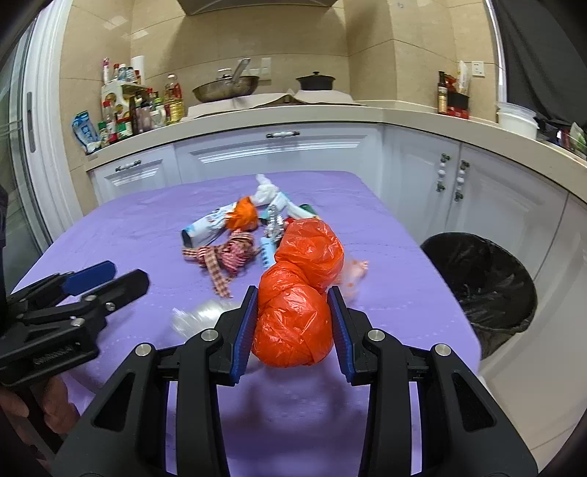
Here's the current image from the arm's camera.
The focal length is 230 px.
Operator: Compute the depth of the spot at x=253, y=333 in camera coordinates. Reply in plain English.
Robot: The camera is separated from the spot at x=253, y=333 by 9.9 centimetres.
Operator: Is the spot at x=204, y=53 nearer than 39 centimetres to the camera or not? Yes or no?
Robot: No.
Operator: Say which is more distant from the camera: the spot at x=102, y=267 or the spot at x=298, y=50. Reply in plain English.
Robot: Between the spot at x=102, y=267 and the spot at x=298, y=50, the object deeper in the scene is the spot at x=298, y=50.
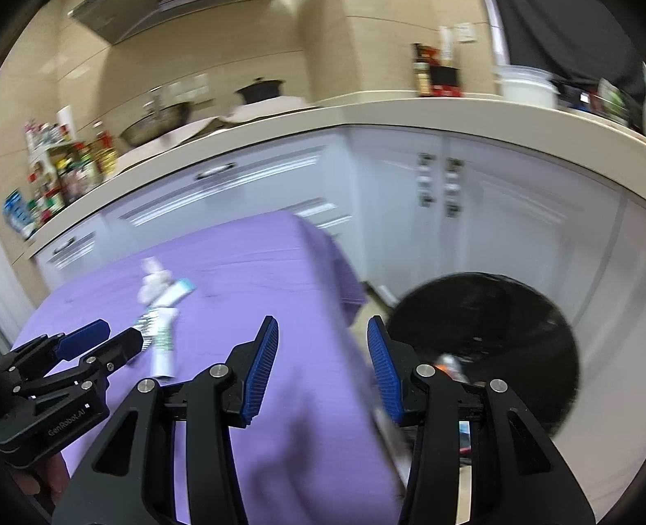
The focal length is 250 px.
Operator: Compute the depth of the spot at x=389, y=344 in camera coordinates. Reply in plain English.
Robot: The camera is separated from the spot at x=389, y=344 by 9.5 centimetres.
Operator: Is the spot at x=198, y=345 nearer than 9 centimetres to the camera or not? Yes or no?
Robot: No.
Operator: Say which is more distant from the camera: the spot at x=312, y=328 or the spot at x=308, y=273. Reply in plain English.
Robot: Between the spot at x=312, y=328 and the spot at x=308, y=273, the object deeper in the scene is the spot at x=308, y=273.
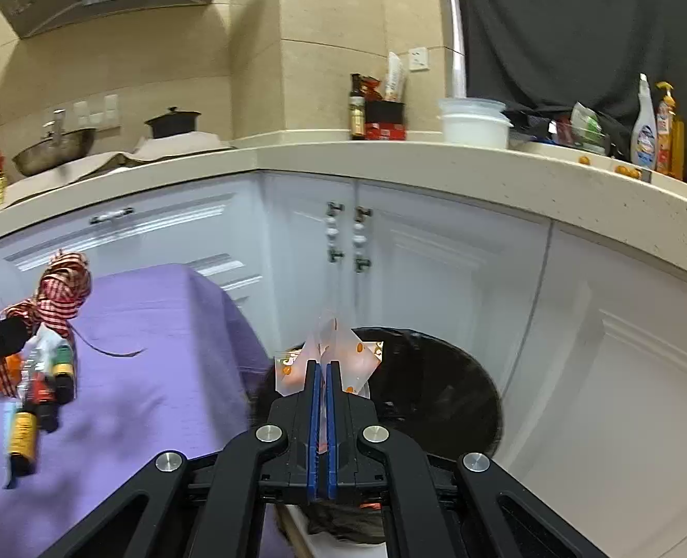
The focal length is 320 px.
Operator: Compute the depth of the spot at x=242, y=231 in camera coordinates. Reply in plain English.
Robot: The camera is separated from the spot at x=242, y=231 by 86.5 centimetres.
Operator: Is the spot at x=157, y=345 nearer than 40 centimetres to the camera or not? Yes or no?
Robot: Yes.
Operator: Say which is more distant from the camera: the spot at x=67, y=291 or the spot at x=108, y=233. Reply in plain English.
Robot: Between the spot at x=67, y=291 and the spot at x=108, y=233, the object deeper in the scene is the spot at x=108, y=233.
